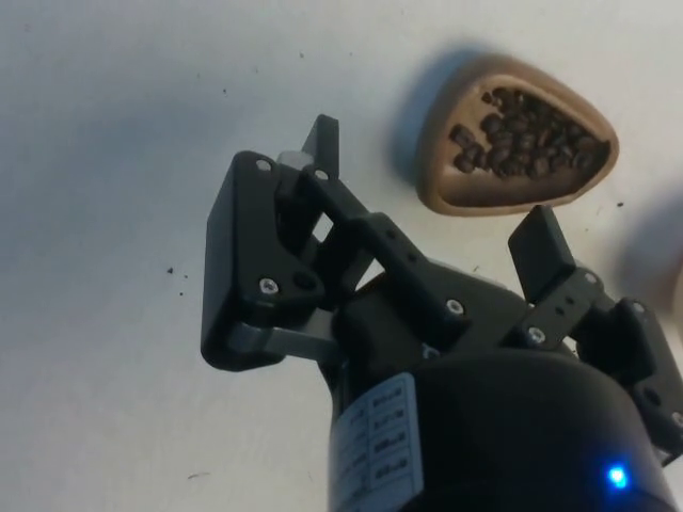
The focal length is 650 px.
At what distance from the camera does the spot at pixel (122,28) appear? A rough figure will do. Answer: Approximately 270 millimetres.
Which lies at the greater depth: the cup at pixel (514,148) or the spot at pixel (37,36)? Answer: The cup at pixel (514,148).
Which is nearer to us in this shot, the spot at pixel (156,166) or the spot at pixel (312,430)? Answer: The spot at pixel (156,166).
Tell me how far into the scene the spot at pixel (194,27) sits, measured from the camera. A rough figure will do. Answer: Approximately 272 millimetres.
How far off is the spot at pixel (610,163) from whoever took this picture? A rough figure will do. Answer: Approximately 308 millimetres.
Taking 400 millimetres as the threshold, is the spot at pixel (131,161) beyond it from the camera? (Y/N) Answer: N.
Checking: how far is the spot at pixel (37,36) from the cup at pixel (514,148)? A rough figure will do. Answer: Approximately 215 millimetres.
